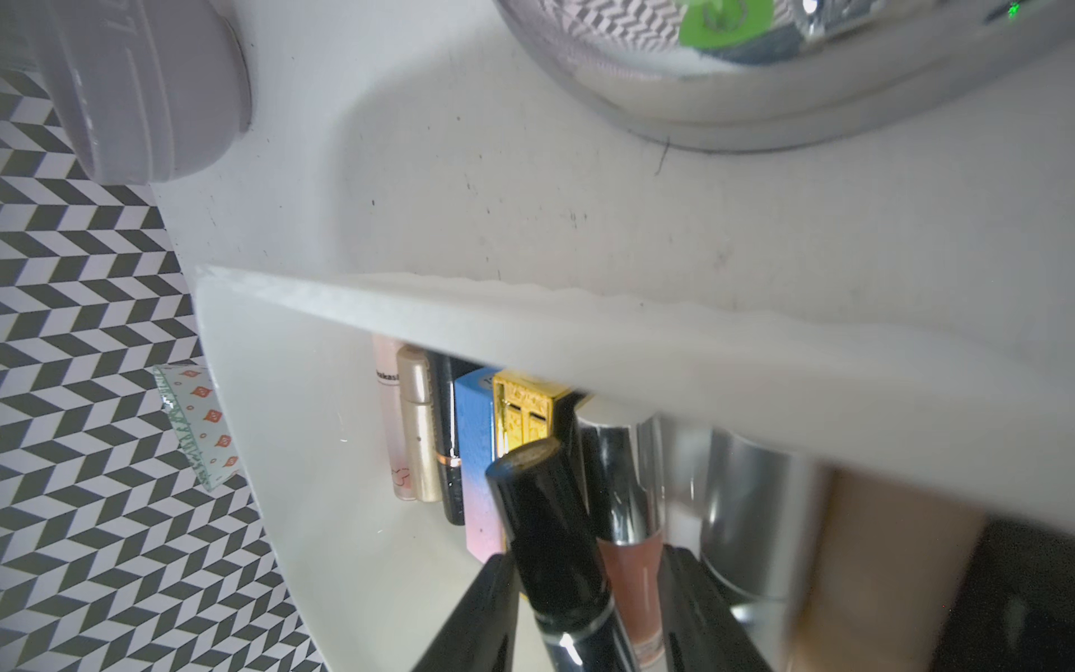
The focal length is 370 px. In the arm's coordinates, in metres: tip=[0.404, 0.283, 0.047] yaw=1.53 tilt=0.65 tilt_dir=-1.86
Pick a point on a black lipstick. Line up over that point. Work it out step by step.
Black lipstick: at (553, 523)
Going straight down, the gripper lands at: (584, 567)
Error right in the image ≈ -0.005 m
Error up in the image ≈ 0.014 m
Image right, in the arm's axes = (cos(yaw), sin(yaw)) = (cos(1.53), sin(1.53)) = (0.041, 0.999)
Image up, in the arm's axes = (-sin(yaw), cos(yaw)) = (-0.999, 0.041)
Move = error right × image right + error up × image up = -0.005 × (0.041, 0.999) + 0.014 × (-0.999, 0.041) = (-0.014, -0.004) m
New position = tip + move = (0.404, 0.283) + (-0.014, -0.004) = (0.390, 0.279) m
Distance to move = √((-0.014)² + (-0.004)²) = 0.015 m
Already lined up (within 0.02 m)? 0.015 < 0.02, so yes
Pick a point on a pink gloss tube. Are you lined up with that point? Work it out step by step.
Pink gloss tube: at (630, 582)
Going straight down, the gripper lands at: (584, 567)
Error right in the image ≈ 0.009 m
Error up in the image ≈ -0.006 m
Image right, in the arm's axes = (cos(yaw), sin(yaw)) = (cos(1.53), sin(1.53)) = (0.041, 0.999)
Image up, in the arm's axes = (-sin(yaw), cos(yaw)) = (-0.999, 0.041)
Move = error right × image right + error up × image up = 0.009 × (0.041, 0.999) + (-0.006) × (-0.999, 0.041) = (0.006, 0.009) m
New position = tip + move = (0.404, 0.283) + (0.006, 0.009) = (0.410, 0.292) m
Distance to move = √(0.006² + 0.009²) = 0.011 m
Lined up (within 0.02 m)? 0.011 < 0.02, so yes
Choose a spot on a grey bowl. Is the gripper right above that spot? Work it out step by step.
Grey bowl: at (145, 87)
Going straight down, the gripper lands at: (584, 567)
Error right in the image ≈ -0.218 m
Error up in the image ≈ 0.128 m
Image right, in the arm's axes = (cos(yaw), sin(yaw)) = (cos(1.53), sin(1.53)) = (0.041, 0.999)
Image up, in the arm's axes = (-sin(yaw), cos(yaw)) = (-0.999, 0.041)
Move = error right × image right + error up × image up = -0.218 × (0.041, 0.999) + 0.128 × (-0.999, 0.041) = (-0.137, -0.213) m
New position = tip + move = (0.404, 0.283) + (-0.137, -0.213) = (0.267, 0.070) m
Distance to move = √((-0.137)² + (-0.213)²) = 0.253 m
Lined up (within 0.02 m)? 0.253 ≥ 0.02, so no
